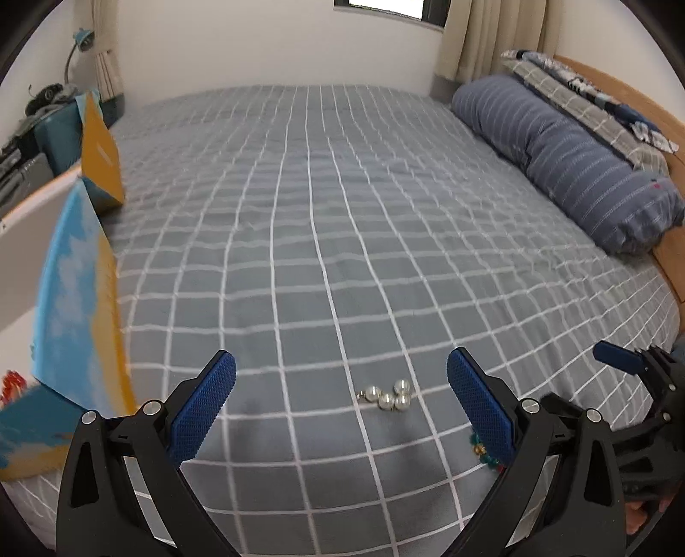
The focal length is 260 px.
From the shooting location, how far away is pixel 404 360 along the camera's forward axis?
7.93 inches

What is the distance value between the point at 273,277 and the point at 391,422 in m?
0.166

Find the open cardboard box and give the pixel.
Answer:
[81,296]

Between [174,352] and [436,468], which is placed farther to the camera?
[174,352]

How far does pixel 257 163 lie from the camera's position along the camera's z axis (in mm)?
440

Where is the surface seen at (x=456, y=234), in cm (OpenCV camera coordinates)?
(15.6, -6.4, 32.7)

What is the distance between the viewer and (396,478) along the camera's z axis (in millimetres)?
138

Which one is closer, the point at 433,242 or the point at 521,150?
the point at 433,242

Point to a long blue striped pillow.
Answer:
[570,159]

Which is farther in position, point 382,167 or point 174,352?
point 382,167

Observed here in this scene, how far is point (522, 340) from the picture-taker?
22.3cm

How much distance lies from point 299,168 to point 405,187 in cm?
18.8

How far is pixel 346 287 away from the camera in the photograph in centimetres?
24.5

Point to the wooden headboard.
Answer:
[629,94]

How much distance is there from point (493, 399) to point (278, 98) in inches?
40.11

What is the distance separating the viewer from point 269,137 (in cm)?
55.0

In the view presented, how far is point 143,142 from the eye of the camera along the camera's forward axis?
1.826ft

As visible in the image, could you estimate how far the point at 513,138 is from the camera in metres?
0.595

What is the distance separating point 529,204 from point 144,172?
0.854 metres

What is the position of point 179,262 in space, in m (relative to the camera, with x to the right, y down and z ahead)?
(-0.173, -0.021, 0.245)
